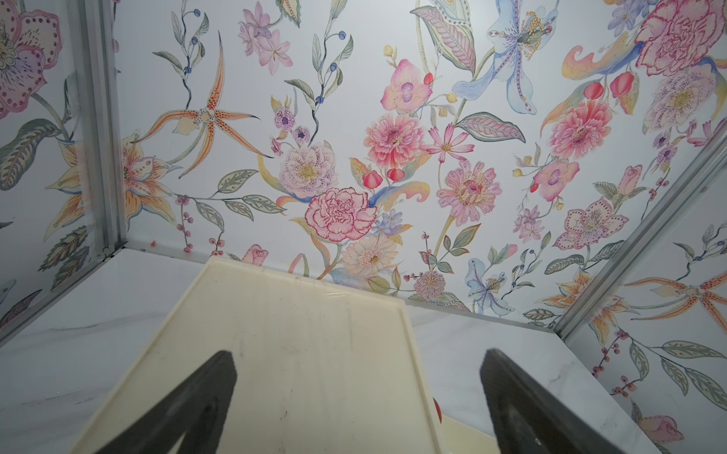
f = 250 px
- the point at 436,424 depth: 17.2 centimeters
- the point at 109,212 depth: 48.8 centimeters
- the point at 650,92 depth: 52.5 centimeters
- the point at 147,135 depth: 46.8 centimeters
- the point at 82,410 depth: 29.0 centimeters
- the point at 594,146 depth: 56.6 centimeters
